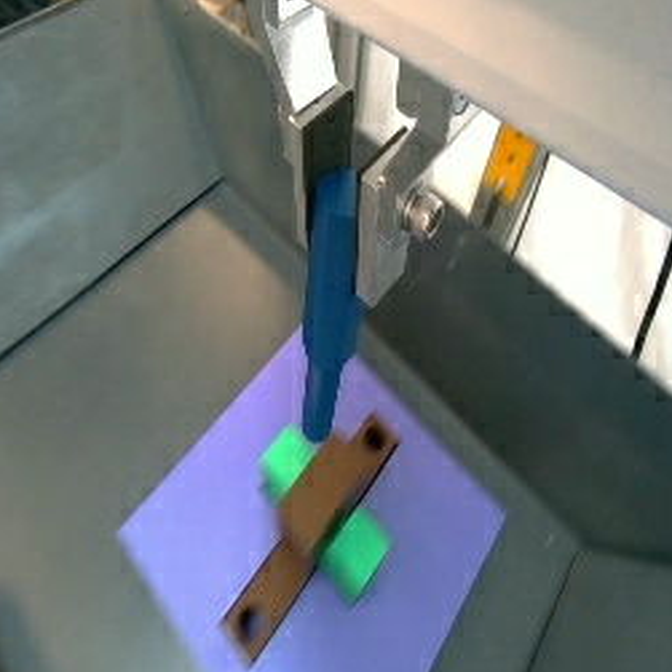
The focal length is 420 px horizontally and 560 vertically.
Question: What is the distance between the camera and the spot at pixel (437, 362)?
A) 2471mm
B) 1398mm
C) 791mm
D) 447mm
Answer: D

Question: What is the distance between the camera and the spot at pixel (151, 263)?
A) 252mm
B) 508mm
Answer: B

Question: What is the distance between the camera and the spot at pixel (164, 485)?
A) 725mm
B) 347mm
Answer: B

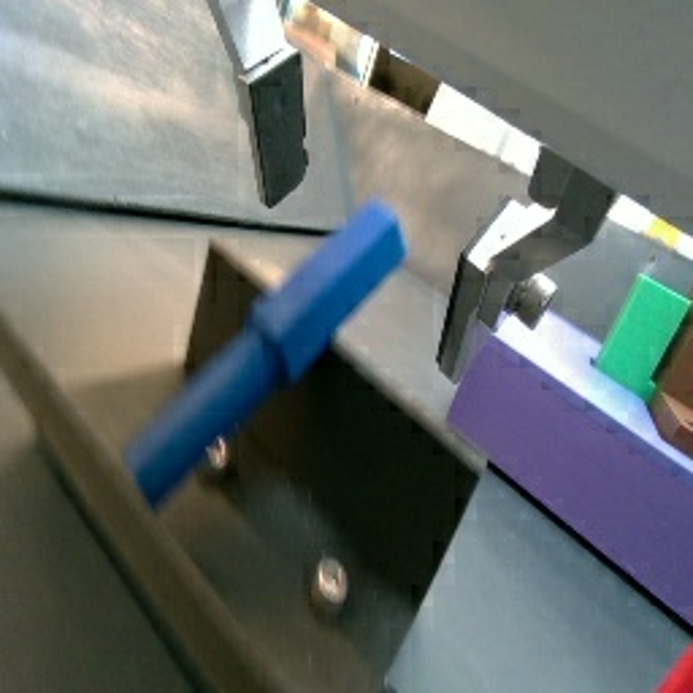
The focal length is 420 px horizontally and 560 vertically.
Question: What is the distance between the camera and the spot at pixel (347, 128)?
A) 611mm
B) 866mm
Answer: A

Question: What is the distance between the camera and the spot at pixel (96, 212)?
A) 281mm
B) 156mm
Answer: A

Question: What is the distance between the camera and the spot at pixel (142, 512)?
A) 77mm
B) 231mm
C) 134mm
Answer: A

